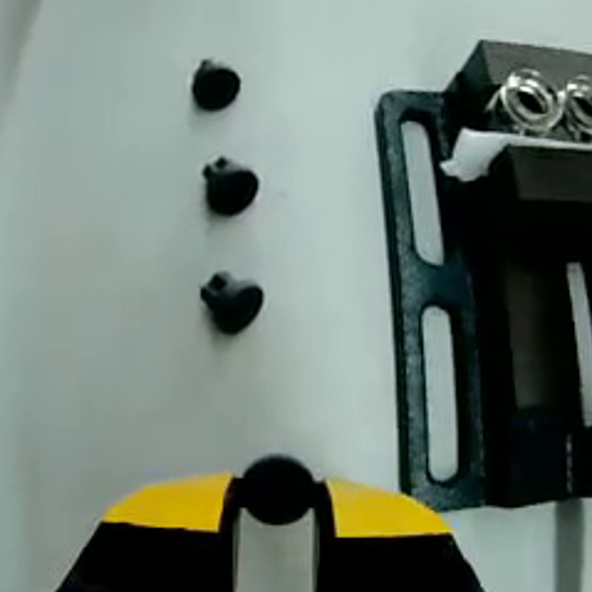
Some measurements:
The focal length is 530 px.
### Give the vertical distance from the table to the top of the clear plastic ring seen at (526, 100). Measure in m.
0.051 m

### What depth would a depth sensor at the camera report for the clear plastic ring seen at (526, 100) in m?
0.146 m

